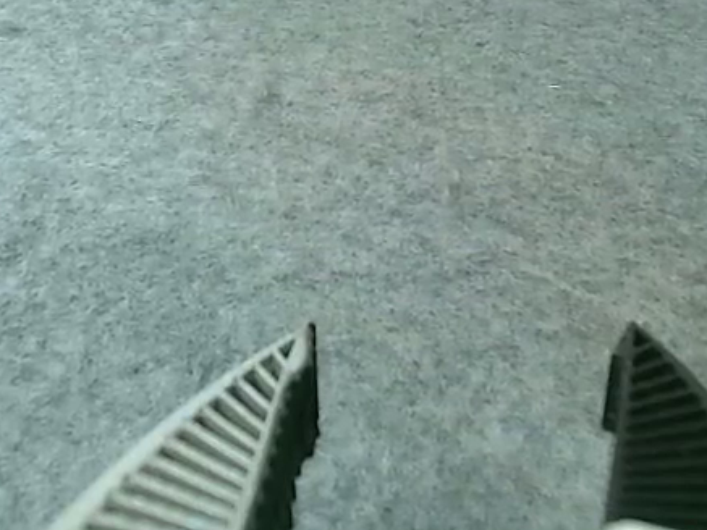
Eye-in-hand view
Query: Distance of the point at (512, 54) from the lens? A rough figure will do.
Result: 30 cm
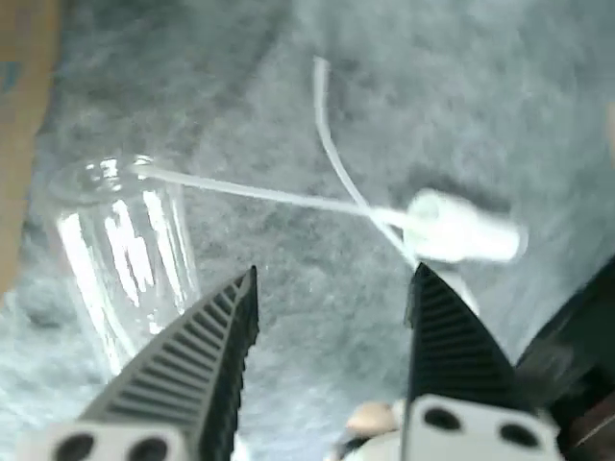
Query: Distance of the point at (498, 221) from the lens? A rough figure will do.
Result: 17 cm
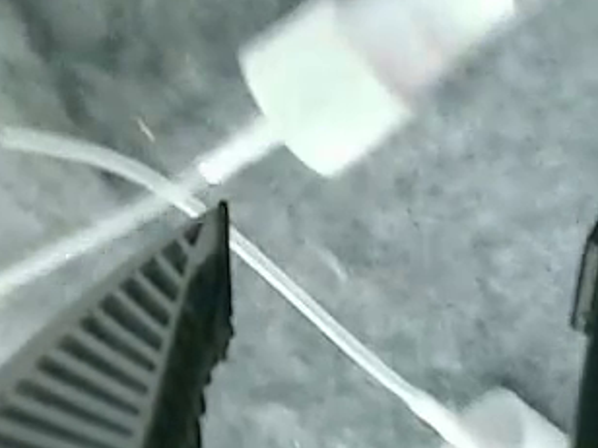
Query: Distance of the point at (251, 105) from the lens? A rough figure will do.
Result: 15 cm
